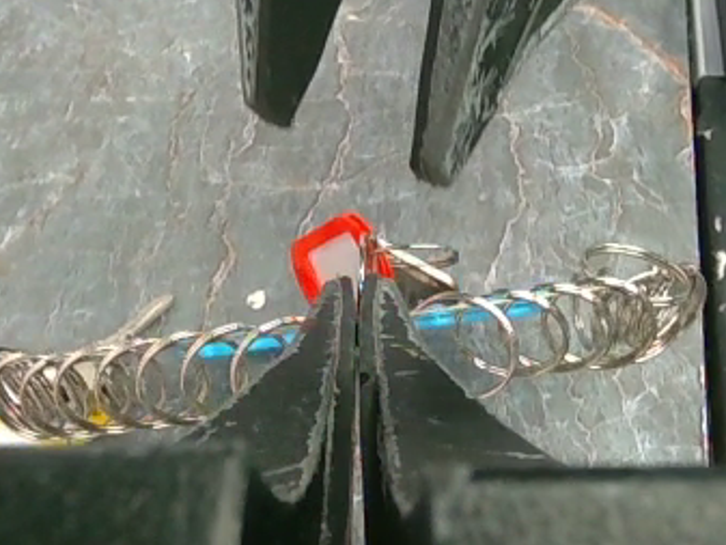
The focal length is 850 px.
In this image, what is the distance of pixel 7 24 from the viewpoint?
392 mm

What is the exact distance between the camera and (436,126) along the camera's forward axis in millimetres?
133

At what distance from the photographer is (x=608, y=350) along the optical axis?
17.0 centimetres

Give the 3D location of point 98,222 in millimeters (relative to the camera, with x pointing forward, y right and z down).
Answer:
(318, -100, -19)

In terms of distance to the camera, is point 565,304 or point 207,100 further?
point 207,100

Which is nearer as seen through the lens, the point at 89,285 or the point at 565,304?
the point at 565,304

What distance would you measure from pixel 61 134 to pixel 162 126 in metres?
0.042

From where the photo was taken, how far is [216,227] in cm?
31.5

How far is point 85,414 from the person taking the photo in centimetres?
17.9

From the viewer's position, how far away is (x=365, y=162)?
0.330 meters

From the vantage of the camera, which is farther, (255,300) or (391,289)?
(255,300)

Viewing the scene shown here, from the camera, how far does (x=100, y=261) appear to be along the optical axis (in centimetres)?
30.8

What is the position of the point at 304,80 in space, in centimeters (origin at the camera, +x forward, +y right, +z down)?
(15.7, -1.1, -3.6)

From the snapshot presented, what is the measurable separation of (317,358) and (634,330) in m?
0.085

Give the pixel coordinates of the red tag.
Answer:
(334, 257)

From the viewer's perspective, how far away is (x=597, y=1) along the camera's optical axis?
15.06 inches

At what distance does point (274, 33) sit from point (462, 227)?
178 millimetres

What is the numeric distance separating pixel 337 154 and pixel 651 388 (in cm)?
14.7
